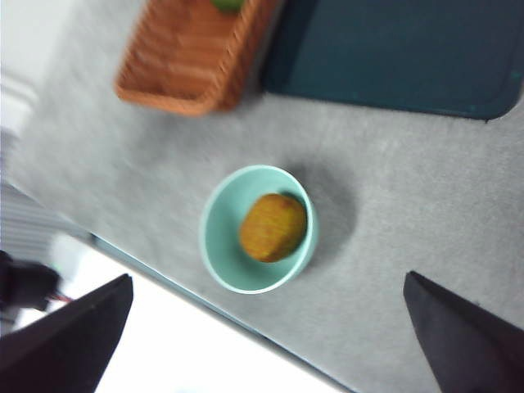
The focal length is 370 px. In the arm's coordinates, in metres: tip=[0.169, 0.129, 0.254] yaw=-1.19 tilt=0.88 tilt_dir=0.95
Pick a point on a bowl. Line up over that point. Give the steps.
Bowl: at (237, 272)
Where the gripper would land: (419, 310)
Error right in the image ≈ -0.156 m
Error up in the image ≈ 0.035 m
Image right, in the arm's axes = (cos(yaw), sin(yaw)) = (cos(-1.19), sin(-1.19)) = (0.372, -0.928)
Image up, in the arm's axes = (-sin(yaw), cos(yaw)) = (0.928, 0.372)
Move = error right · image right + error up · image up = -0.156 · (0.372, -0.928) + 0.035 · (0.928, 0.372) = (-0.026, 0.158) m
Target = tip + move = (0.169, 0.129) + (-0.026, 0.158) = (0.143, 0.287) m
Length of the move = √((-0.026)² + 0.158²) = 0.160 m
Lined up already (within 0.02 m)? 0.160 ≥ 0.02, so no
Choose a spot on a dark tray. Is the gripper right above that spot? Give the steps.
Dark tray: at (444, 56)
Where the gripper would land: (419, 310)
Error right in the image ≈ 0.051 m
Error up in the image ≈ 0.222 m
Image right, in the arm's axes = (cos(yaw), sin(yaw)) = (cos(-1.19), sin(-1.19)) = (0.372, -0.928)
Image up, in the arm's axes = (-sin(yaw), cos(yaw)) = (0.928, 0.372)
Move = error right · image right + error up · image up = 0.051 · (0.372, -0.928) + 0.222 · (0.928, 0.372) = (0.225, 0.035) m
Target = tip + move = (0.169, 0.129) + (0.225, 0.035) = (0.394, 0.164) m
Length of the move = √(0.225² + 0.035²) = 0.228 m
Lined up (within 0.02 m)? 0.228 ≥ 0.02, so no
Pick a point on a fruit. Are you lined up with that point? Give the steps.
Fruit: at (273, 225)
Where the gripper would land: (419, 310)
Error right in the image ≈ -0.108 m
Error up in the image ≈ 0.074 m
Image right, in the arm's axes = (cos(yaw), sin(yaw)) = (cos(-1.19), sin(-1.19)) = (0.372, -0.928)
Image up, in the arm's axes = (-sin(yaw), cos(yaw)) = (0.928, 0.372)
Move = error right · image right + error up · image up = -0.108 · (0.372, -0.928) + 0.074 · (0.928, 0.372) = (0.028, 0.128) m
Target = tip + move = (0.169, 0.129) + (0.028, 0.128) = (0.197, 0.257) m
Length of the move = √(0.028² + 0.128²) = 0.131 m
Lined up (within 0.02 m)? 0.131 ≥ 0.02, so no
